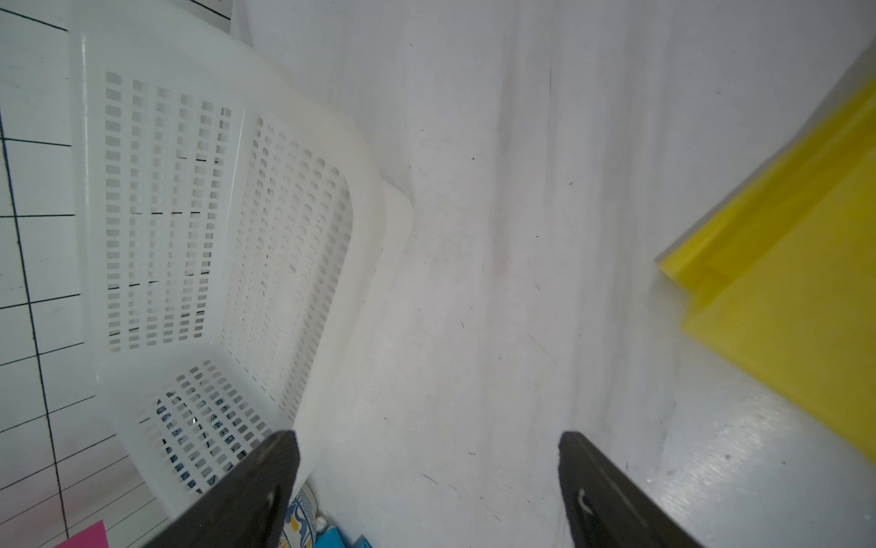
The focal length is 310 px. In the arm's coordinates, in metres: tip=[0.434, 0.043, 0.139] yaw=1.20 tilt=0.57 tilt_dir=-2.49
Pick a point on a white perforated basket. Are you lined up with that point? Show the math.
White perforated basket: at (244, 223)
Going straight down, the gripper lands at: (520, 326)
Offset right in the image ≈ -0.288 m
Offset up in the image ≈ 0.057 m
Image right, in the arm's axes = (cos(yaw), sin(yaw)) = (cos(1.20), sin(1.20)) = (0.362, 0.932)
Image up, in the arm's axes = (-sin(yaw), cos(yaw)) = (-0.932, 0.362)
Move = offset right × image right + offset up × image up = -0.288 × (0.362, 0.932) + 0.057 × (-0.932, 0.362) = (-0.157, -0.248) m
Target = tip + move = (0.434, 0.043) + (-0.157, -0.248) = (0.277, -0.205) m
Distance to move = √((-0.157)² + (-0.248)²) = 0.294 m
Lined up (within 0.02 m)? 0.294 ≥ 0.02, so no
